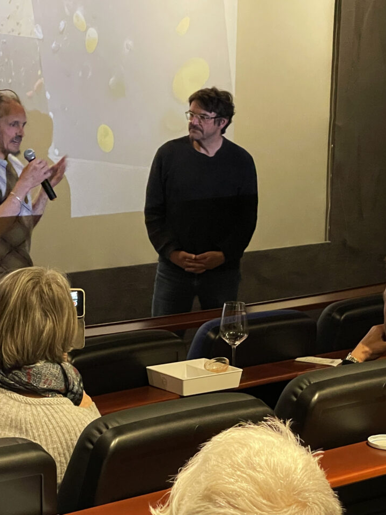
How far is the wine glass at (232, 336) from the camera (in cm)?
315.8
